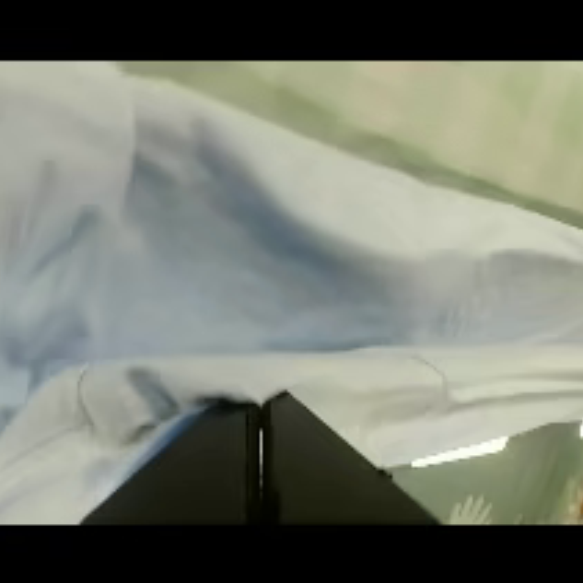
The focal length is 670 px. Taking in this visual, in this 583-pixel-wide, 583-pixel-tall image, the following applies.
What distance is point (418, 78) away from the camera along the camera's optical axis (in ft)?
1.054

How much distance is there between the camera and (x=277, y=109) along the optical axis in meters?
0.269

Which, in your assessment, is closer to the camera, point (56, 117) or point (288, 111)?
point (56, 117)

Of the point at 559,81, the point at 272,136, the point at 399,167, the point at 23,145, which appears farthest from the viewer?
the point at 559,81

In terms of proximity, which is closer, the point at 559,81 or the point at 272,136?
the point at 272,136

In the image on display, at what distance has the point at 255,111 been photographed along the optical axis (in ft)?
0.858

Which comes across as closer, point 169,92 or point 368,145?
point 169,92

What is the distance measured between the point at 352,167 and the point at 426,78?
63 millimetres

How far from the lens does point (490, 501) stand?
1.799 ft

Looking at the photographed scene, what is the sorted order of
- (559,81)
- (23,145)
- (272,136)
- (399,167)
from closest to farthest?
(23,145) → (272,136) → (399,167) → (559,81)

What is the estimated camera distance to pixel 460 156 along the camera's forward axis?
0.364m

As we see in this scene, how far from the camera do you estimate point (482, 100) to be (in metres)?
0.362

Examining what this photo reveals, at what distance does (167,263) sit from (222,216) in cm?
2.9

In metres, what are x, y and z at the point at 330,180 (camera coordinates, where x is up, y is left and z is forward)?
(0.049, -0.017, 0.294)

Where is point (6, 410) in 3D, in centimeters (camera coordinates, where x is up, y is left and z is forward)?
(-4.1, 9.7, 22.4)

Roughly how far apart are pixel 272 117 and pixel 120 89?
0.230ft

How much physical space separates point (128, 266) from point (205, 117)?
0.061m

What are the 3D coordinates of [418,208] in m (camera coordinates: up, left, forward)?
(0.042, -0.065, 0.342)

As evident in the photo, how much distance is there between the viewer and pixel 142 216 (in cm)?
24.0

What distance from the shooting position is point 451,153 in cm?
35.8

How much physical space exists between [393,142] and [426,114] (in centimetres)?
2.6

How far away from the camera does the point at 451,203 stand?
36.4 cm

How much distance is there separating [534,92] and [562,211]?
0.345ft
